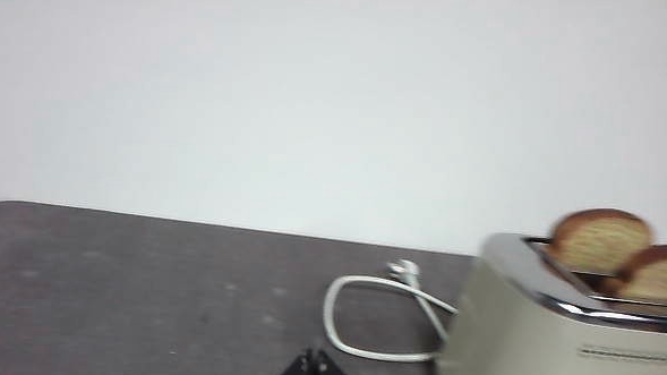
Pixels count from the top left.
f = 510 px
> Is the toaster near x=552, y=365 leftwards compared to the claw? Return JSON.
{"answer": false}
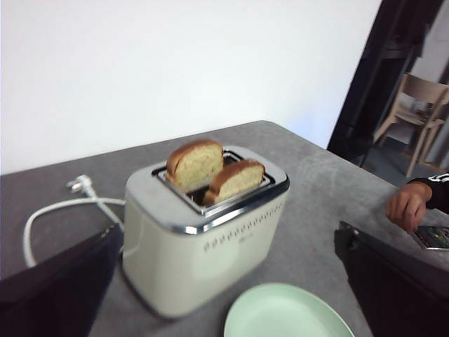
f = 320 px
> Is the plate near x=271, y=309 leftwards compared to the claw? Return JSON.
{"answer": false}
